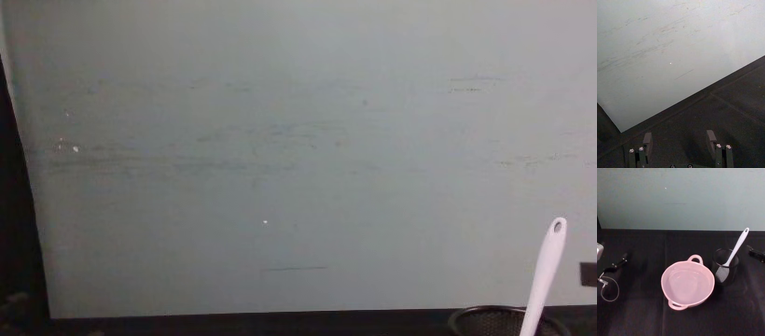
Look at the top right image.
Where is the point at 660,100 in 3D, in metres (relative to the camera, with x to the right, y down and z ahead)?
(-0.111, 0.091, 0.757)

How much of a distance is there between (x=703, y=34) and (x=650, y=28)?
0.282 m

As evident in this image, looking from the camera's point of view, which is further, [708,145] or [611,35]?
[611,35]

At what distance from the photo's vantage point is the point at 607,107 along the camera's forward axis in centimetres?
66.1

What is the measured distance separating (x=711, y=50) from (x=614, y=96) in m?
0.571

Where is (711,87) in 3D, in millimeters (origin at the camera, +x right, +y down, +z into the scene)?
(95, 12, 447)

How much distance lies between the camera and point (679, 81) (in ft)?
2.508

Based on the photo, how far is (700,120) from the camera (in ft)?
1.127

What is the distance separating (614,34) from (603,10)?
9.9 centimetres

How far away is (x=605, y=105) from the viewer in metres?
0.655

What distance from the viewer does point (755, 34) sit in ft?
2.864

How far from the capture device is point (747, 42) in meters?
0.868

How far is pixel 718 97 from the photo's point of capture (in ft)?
1.290

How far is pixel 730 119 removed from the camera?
31.8 centimetres

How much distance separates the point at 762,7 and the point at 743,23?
160 millimetres

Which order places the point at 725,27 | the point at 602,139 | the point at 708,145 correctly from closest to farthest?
the point at 708,145 < the point at 602,139 < the point at 725,27

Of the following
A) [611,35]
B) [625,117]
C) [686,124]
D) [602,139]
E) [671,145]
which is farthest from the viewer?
[625,117]

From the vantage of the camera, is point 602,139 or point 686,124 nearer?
point 686,124

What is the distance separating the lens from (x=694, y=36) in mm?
716

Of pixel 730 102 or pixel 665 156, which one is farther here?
pixel 730 102

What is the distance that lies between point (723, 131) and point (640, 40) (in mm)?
524

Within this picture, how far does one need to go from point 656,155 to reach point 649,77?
0.449 meters

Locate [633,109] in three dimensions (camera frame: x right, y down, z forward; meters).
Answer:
(-0.249, 0.133, 0.713)
